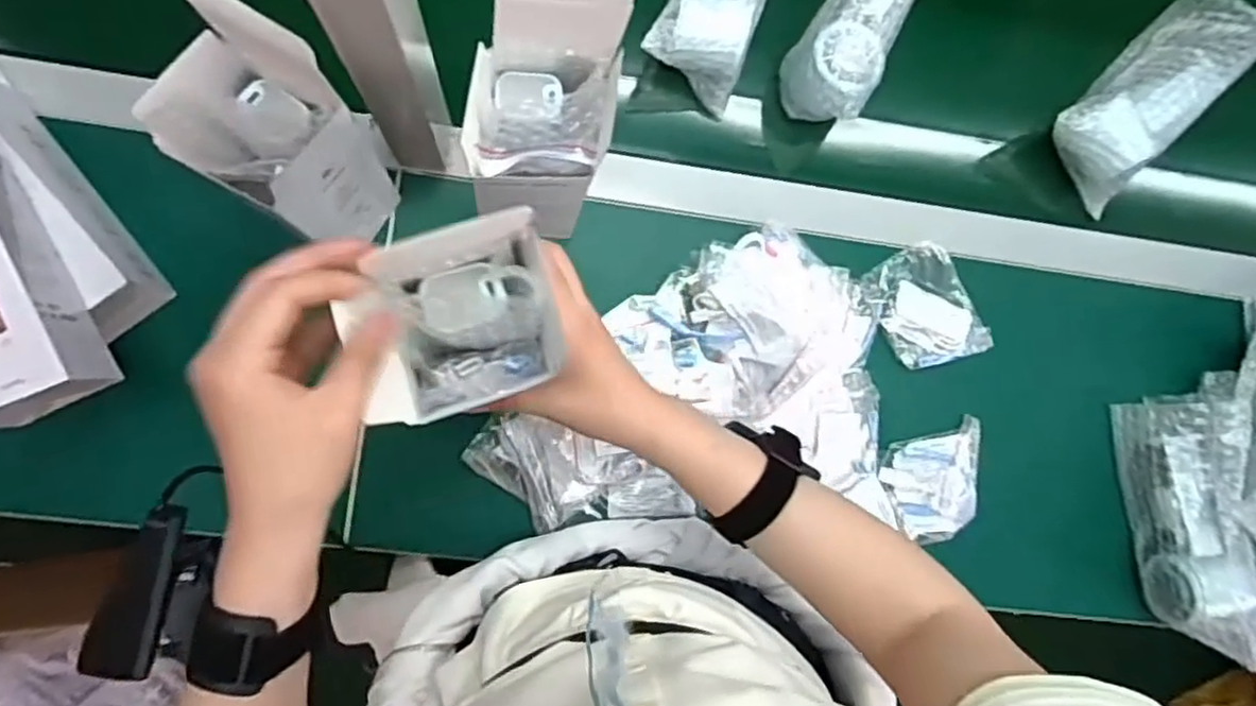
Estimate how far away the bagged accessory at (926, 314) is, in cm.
63.1
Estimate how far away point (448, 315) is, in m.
0.32
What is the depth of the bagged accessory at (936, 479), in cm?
62.5
